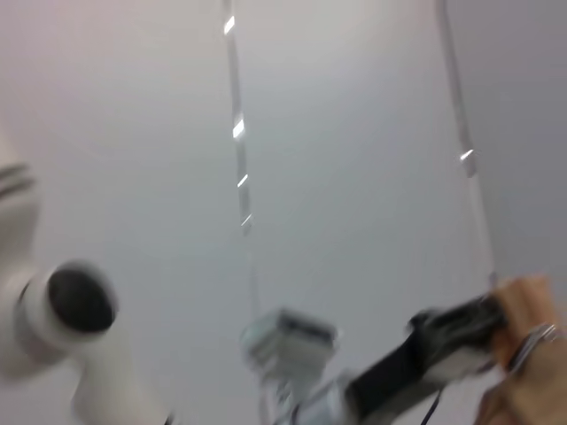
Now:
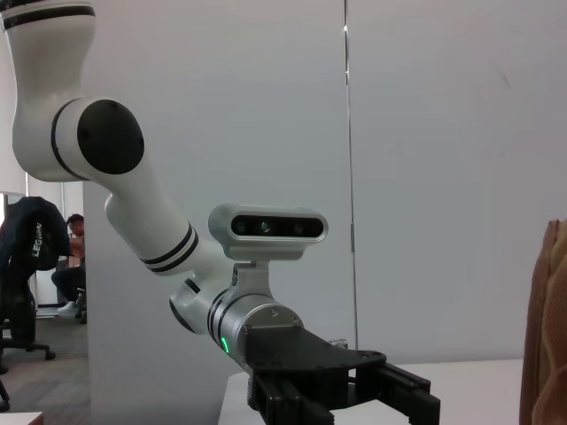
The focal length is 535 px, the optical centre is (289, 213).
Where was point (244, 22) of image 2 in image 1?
[149, 197]
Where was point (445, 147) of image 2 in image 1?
[348, 301]
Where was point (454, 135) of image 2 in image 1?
[356, 289]
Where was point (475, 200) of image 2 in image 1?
[382, 351]
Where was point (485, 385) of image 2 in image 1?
out of view
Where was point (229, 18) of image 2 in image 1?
[135, 193]
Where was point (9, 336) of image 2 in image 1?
out of view
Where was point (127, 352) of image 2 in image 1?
out of view
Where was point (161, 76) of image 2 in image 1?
[65, 252]
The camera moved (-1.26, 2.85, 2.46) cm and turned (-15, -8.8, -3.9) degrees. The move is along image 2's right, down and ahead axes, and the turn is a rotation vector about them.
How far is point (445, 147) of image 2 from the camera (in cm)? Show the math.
Match in image 1: (348, 301)
Lens distortion: small
With the camera's turn undone = (348, 301) rotated by (15, 8.8, 3.9) degrees = (431, 167)
Parallax in y = 167 − 147 = 20 px
Pixels from centre = 167 − 213 = -46 px
Depth = (focal length × move down − pixels from centre × move ahead) / parallax = (535 × 2.85 − (-46) × 2.46) / 20 = (1524.75 − (-113.16)) / 20 = 1637.91 / 20 = 81.9 cm
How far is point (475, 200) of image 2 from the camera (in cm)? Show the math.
Match in image 1: (382, 351)
Lens distortion: small
With the camera's turn undone = (382, 351) rotated by (15, 8.8, 3.9) degrees = (460, 219)
Parallax in y = 219 − 200 = 19 px
Pixels from centre = 219 − 213 = 6 px
Depth = (focal length × move down − pixels from centre × move ahead) / parallax = (535 × 2.85 − 6 × 2.46) / 19 = (1524.75 − 14.76) / 19 = 1509.99 / 19 = 79.5 cm
